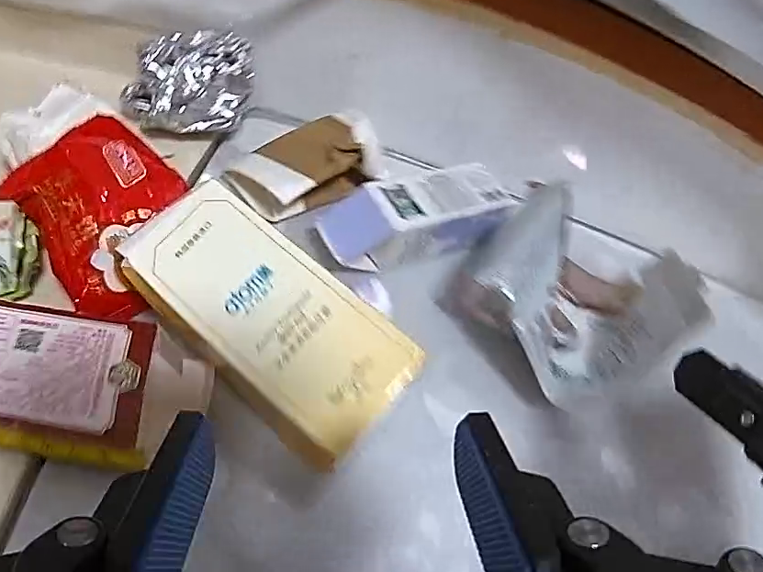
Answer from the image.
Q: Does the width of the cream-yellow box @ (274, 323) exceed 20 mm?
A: yes
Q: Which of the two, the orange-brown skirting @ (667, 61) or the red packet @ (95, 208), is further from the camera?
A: I think the orange-brown skirting.
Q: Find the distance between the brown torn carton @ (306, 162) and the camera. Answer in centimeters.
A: It's 33.4 cm away.
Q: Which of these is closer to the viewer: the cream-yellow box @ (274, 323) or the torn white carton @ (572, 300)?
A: Looks like the cream-yellow box.
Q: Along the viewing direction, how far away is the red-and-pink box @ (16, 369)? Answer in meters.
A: About 0.208 m.
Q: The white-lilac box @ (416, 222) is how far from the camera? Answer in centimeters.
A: It's 31.5 cm away.
